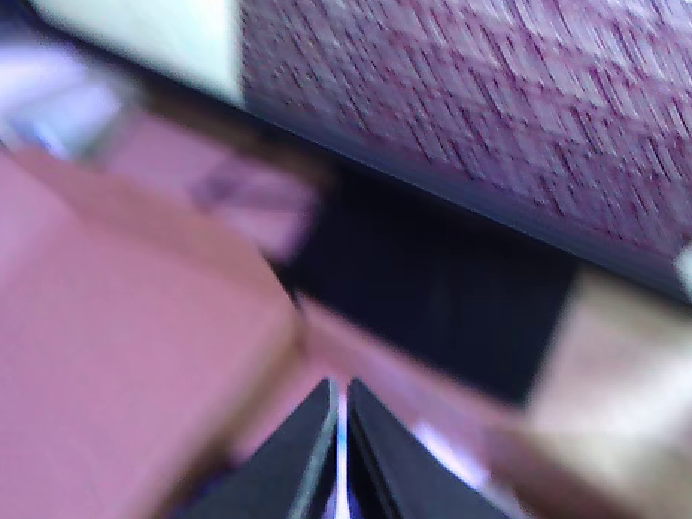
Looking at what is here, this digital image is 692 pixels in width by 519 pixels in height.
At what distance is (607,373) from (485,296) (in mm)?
88

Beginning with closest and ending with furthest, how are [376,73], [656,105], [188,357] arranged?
[656,105], [376,73], [188,357]

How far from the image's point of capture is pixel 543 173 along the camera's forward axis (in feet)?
1.021

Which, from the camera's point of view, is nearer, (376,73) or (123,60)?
(376,73)

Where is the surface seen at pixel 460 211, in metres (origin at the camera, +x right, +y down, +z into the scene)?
(0.060, -0.025, 0.356)

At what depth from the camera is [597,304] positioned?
456mm

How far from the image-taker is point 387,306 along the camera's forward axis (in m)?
0.443

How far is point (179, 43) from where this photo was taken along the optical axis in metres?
0.370

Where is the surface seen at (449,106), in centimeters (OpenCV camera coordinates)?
(4.7, -6.9, 30.7)

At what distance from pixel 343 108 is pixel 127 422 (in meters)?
0.205

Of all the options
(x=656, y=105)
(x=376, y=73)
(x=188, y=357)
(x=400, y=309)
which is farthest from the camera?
(x=400, y=309)

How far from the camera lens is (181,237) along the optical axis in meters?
0.389

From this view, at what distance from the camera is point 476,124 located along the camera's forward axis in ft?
1.010

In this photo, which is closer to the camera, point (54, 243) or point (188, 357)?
point (188, 357)

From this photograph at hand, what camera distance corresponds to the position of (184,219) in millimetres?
367

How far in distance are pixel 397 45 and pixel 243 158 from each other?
23.0 cm

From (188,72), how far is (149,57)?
2.7cm

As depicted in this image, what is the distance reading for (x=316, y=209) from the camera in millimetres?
481

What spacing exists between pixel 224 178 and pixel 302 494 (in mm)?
422

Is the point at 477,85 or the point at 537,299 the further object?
the point at 537,299

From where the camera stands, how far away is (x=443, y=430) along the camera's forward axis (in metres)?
0.388

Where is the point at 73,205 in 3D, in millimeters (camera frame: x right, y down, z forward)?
(-185, -37, 459)

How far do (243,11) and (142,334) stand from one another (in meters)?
0.189
